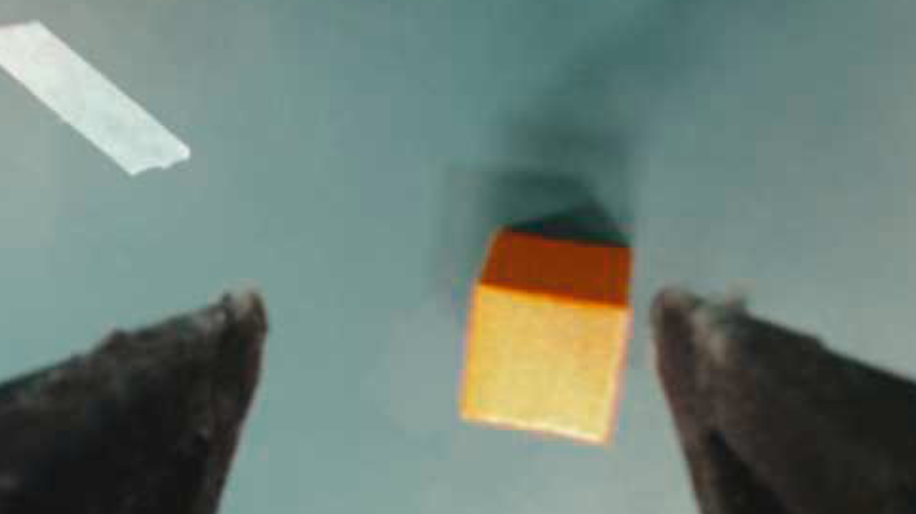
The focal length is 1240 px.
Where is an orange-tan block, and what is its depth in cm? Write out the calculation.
Location: (551, 299)
Endpoints: (534, 428), (560, 239)
Apparent span = √((560 - 534)² + (428 - 239)²) = 191 px
True span ≈ 3.0 cm
Depth = focal length × true span / apparent span = 1240 × 3.0 / 191 = 19.5 cm
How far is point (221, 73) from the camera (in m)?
0.191
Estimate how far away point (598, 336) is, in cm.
18.2
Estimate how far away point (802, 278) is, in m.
0.197
